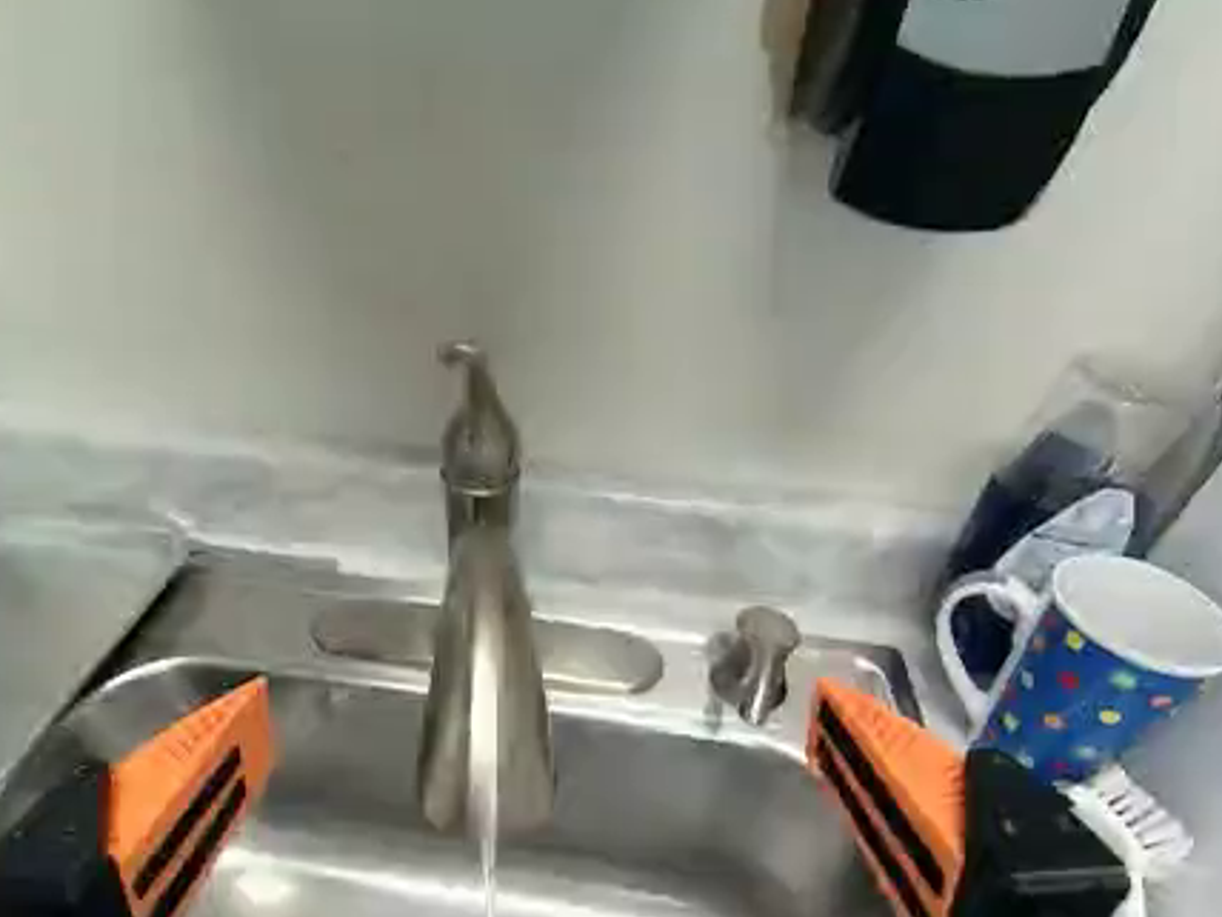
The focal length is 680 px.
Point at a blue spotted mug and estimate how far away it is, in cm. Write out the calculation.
Position in the image: (1083, 684)
Endpoints: (1074, 559), (1110, 762)
Size in the image = sqrt((1110 - 1074)^2 + (762 - 559)^2) = 206 px
Physical size ≈ 11.3 cm
Depth = focal length * physical size / size in the image = 680 * 11.3 / 206 = 37.3 cm
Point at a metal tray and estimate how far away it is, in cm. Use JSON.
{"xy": [52, 612], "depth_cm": 50.7}
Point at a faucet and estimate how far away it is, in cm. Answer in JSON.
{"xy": [483, 652], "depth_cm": 24.9}
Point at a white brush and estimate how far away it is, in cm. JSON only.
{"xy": [1140, 829], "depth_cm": 35.3}
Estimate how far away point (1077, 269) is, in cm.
38.3
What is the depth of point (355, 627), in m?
0.509
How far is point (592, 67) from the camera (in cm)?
35.6
